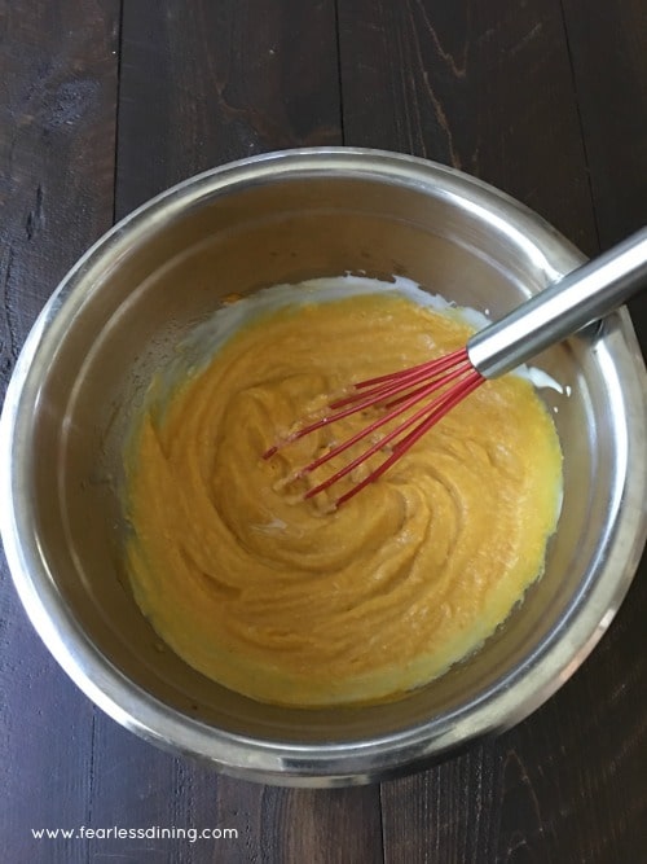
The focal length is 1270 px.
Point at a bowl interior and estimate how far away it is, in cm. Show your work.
Position in the image: (242, 266)
Opposite edges: (30, 432), (610, 385)
Span in pixels = sqrt((610 - 30)^2 + (432 - 385)^2) = 582 px
True span ≈ 20.0 cm
Depth = focal length * true span / span in pixels = 1270 * 20.0 / 582 = 43.6 cm
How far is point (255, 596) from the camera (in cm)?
45.1
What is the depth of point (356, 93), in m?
0.524
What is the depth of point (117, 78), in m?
0.529
